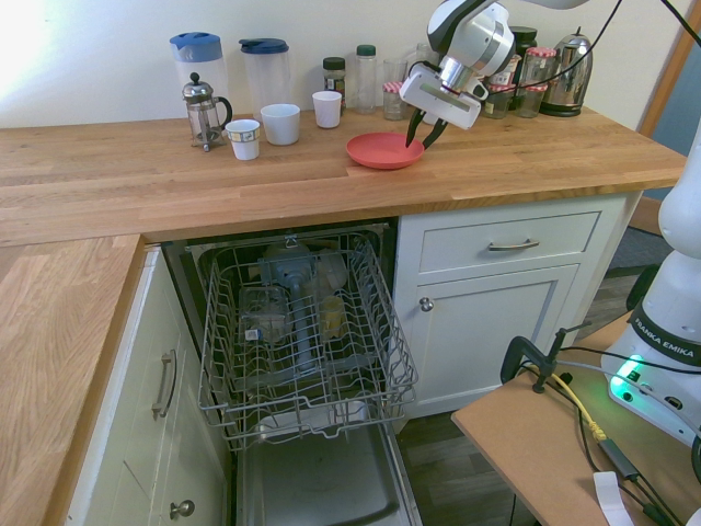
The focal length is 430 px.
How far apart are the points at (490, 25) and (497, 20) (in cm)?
4.8
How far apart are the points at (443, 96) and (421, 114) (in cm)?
6.2
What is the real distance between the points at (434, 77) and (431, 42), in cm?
12.3
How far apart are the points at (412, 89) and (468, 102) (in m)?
0.14
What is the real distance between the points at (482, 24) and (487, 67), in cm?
8.0
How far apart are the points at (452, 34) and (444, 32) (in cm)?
1.7
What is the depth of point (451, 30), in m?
0.81
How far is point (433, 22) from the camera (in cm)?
83.8
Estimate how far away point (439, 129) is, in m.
1.06
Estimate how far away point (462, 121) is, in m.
1.04
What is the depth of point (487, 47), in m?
0.84
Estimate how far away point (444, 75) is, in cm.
96.5
